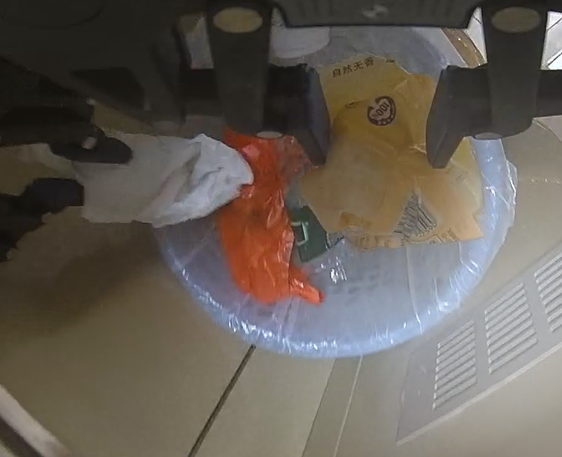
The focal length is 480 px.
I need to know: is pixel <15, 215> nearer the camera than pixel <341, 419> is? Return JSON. {"value": true}
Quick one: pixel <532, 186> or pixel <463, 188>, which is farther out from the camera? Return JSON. {"value": "pixel <532, 186>"}
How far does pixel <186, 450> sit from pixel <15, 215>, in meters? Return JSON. {"value_m": 0.163}
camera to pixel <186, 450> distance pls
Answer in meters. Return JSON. {"value_m": 0.259}
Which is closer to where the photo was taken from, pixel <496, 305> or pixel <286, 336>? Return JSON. {"value": "pixel <496, 305>"}
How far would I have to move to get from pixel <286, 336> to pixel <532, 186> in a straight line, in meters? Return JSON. {"value_m": 0.212}
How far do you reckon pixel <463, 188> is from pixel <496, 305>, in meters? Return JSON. {"value_m": 0.125}
